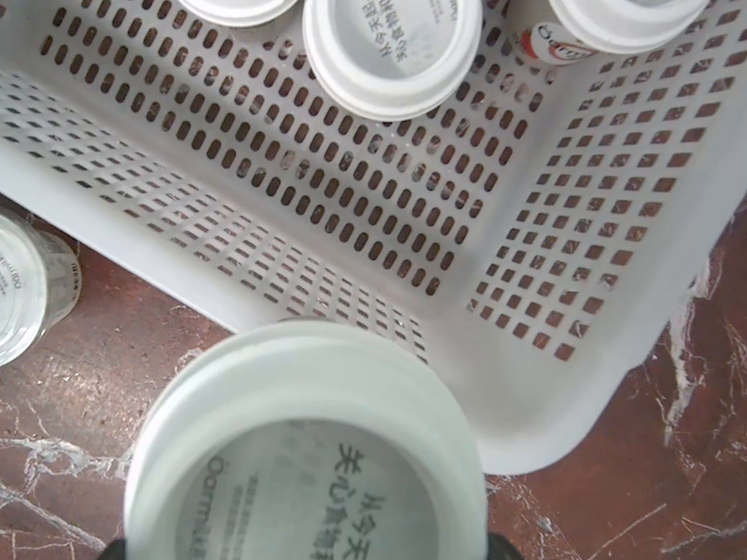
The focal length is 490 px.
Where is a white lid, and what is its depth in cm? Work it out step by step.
Pixel: (306, 485)
Opposite edges: (124, 522), (486, 522)
Size in pixels = 486 - 124 = 362 px
True size ≈ 6.3 cm
Distance = focal length * true size / size in pixels = 490 * 6.3 / 362 = 8.5 cm
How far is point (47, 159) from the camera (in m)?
0.19
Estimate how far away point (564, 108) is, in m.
0.27
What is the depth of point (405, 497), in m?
0.09
